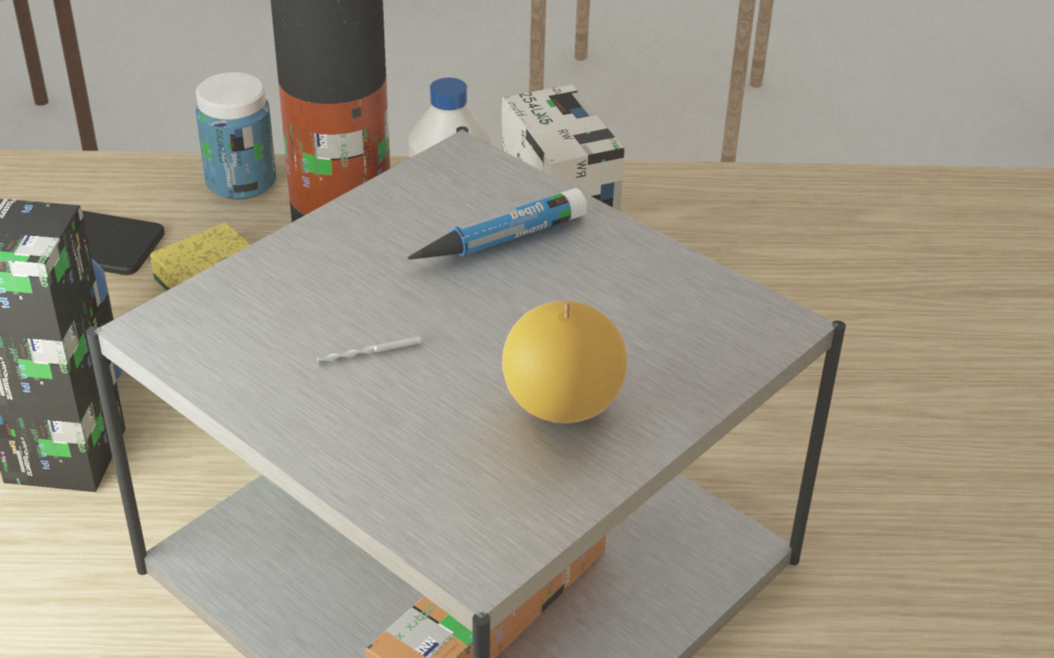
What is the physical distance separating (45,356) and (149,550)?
0.147 m

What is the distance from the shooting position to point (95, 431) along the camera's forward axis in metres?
1.076

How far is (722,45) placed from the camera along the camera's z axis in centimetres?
333.8

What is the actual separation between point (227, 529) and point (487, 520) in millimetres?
318

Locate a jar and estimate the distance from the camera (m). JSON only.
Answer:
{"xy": [235, 136], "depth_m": 1.327}

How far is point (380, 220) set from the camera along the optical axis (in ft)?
3.258

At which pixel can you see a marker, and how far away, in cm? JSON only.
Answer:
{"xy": [507, 225], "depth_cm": 96.6}

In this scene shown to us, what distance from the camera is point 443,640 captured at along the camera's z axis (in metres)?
0.927

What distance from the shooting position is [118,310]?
4.102ft

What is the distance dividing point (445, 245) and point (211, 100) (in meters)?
0.451

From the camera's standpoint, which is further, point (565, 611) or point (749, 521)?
point (749, 521)

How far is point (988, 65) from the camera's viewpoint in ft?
10.808

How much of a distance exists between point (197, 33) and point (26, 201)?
7.940ft

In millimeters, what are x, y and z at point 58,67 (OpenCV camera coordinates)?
(-986, -552, 3209)

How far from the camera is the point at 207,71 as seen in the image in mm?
3209

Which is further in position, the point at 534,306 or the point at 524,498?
the point at 534,306

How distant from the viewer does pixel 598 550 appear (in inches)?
40.35

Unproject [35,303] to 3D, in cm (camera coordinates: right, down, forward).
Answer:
(-31.6, -1.6, 98.1)

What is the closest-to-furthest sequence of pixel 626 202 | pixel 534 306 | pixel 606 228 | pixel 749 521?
pixel 534 306 < pixel 606 228 < pixel 749 521 < pixel 626 202
